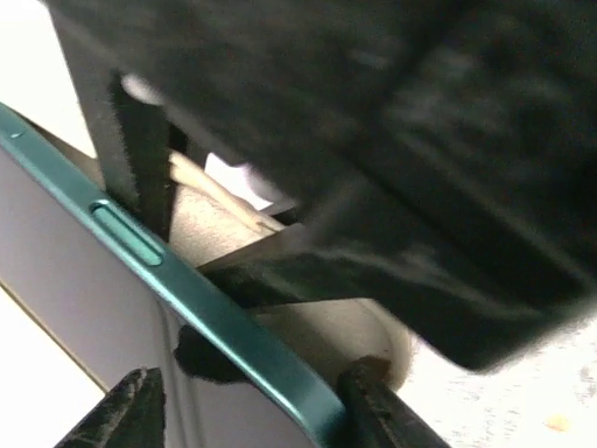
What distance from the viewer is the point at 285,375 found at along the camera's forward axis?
0.082 metres

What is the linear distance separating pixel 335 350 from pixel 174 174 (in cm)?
4.4

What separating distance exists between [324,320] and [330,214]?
0.041 meters

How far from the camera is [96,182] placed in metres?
0.092

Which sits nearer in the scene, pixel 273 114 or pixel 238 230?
pixel 273 114

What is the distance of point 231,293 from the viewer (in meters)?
0.088

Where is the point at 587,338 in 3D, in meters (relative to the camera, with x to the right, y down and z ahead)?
(0.207, 0.083, 0.391)

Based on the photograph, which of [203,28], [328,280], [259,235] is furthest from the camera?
[259,235]

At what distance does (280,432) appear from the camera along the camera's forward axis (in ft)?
0.279

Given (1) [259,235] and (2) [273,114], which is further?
(1) [259,235]

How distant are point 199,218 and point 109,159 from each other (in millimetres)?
26

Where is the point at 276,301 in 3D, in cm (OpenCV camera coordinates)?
(-0.4, 1.3, 8.2)

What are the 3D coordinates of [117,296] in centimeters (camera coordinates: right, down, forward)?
(-3.5, 1.4, 9.5)

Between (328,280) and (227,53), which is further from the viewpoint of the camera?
(328,280)

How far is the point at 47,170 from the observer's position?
90 mm

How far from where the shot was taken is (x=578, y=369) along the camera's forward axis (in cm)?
38.1

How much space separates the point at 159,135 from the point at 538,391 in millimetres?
390

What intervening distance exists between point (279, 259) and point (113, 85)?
0.112ft

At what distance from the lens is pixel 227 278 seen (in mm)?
87

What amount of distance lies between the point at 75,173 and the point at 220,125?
0.049m

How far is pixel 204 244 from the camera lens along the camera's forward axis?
0.332ft

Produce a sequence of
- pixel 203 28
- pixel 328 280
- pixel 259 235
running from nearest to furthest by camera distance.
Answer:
1. pixel 203 28
2. pixel 328 280
3. pixel 259 235

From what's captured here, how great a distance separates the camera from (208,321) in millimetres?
83
